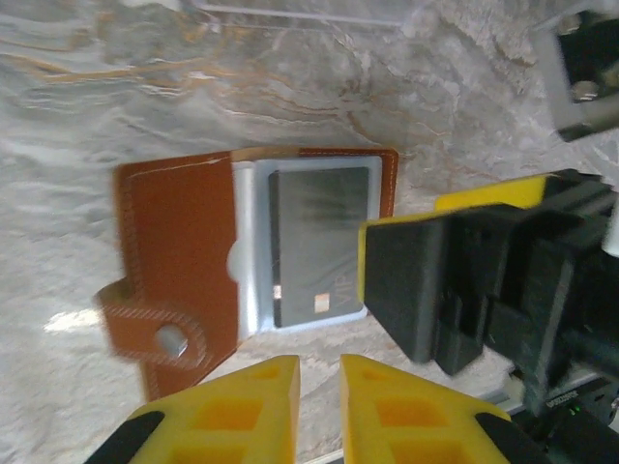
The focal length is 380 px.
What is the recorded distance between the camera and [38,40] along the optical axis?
5.65 inches

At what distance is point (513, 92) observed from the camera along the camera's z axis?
0.242 m

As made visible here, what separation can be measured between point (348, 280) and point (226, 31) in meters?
0.140

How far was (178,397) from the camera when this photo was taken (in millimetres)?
68

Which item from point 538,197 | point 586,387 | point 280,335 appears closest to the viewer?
point 538,197

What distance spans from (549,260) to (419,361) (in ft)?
0.213

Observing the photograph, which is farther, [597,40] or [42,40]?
[42,40]

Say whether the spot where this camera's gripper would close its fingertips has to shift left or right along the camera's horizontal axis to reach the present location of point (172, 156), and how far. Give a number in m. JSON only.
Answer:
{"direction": "left", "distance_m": 0.067}

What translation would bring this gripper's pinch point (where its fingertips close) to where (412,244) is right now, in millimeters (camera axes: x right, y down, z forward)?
(33, -31, 40)

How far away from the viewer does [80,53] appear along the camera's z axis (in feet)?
0.491

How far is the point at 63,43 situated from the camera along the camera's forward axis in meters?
0.147

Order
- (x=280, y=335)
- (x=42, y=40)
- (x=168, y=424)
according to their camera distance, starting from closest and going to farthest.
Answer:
(x=168, y=424) < (x=42, y=40) < (x=280, y=335)

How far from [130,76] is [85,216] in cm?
6.4

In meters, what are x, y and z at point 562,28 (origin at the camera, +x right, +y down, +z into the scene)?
(0.074, -0.061, 0.112)

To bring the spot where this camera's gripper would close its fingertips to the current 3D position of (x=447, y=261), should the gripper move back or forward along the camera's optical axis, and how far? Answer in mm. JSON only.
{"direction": "forward", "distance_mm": 35}

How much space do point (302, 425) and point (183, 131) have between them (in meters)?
0.207

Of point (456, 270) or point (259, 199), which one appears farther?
point (259, 199)

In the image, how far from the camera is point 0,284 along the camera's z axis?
0.164m

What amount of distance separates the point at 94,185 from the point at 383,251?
5.05 inches

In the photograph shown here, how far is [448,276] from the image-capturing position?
0.131 meters

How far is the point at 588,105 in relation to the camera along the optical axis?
0.361 feet

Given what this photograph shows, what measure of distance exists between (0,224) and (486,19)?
0.876 feet

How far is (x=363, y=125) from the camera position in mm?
208

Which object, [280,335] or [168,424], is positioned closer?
[168,424]

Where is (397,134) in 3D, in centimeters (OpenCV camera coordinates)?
(4.8, -5.6, 21.8)

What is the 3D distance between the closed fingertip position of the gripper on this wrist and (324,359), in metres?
0.164

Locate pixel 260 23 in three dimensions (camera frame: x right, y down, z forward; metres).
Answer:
(-0.024, -0.095, 0.171)
